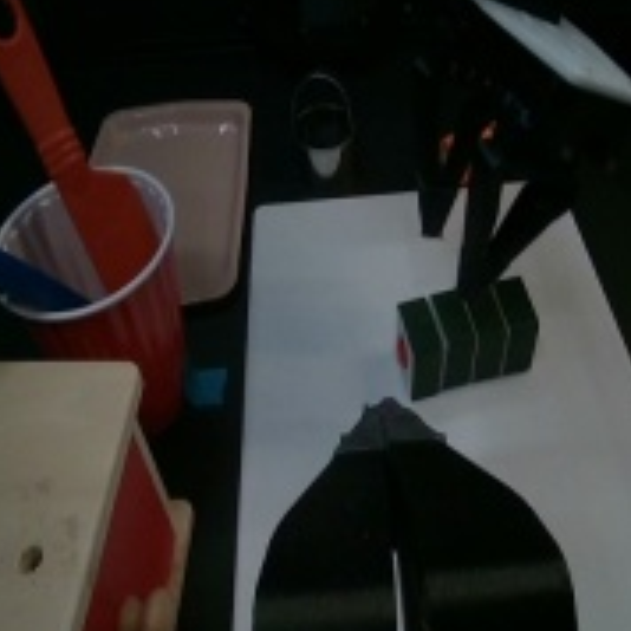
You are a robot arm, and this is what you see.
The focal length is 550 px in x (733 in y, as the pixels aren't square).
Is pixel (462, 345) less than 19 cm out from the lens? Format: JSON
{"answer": false}
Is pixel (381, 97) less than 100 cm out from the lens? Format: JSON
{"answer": true}
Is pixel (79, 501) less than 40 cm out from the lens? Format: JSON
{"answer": true}
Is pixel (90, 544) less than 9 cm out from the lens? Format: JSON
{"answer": false}
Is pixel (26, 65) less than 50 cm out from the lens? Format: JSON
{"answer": true}
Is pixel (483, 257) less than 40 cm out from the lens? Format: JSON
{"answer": true}
